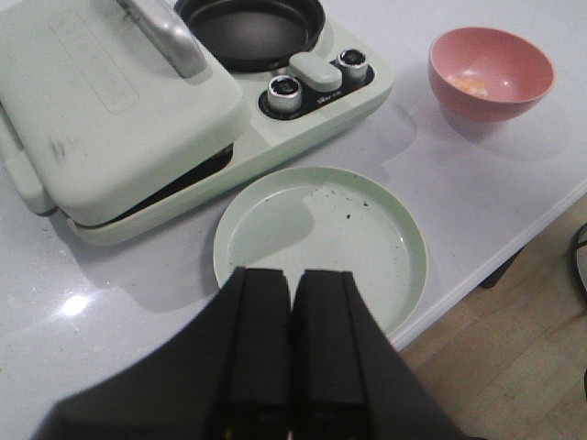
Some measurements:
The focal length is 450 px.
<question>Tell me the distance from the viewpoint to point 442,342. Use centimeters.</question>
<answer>114.1 cm</answer>
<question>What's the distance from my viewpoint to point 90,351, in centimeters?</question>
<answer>35.1 cm</answer>
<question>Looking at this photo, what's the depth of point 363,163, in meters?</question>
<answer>0.476 m</answer>
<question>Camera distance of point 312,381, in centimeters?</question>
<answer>7.4 cm</answer>
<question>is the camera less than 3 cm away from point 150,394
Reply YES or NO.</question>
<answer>NO</answer>
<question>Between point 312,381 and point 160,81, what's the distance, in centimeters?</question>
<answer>32.8 cm</answer>
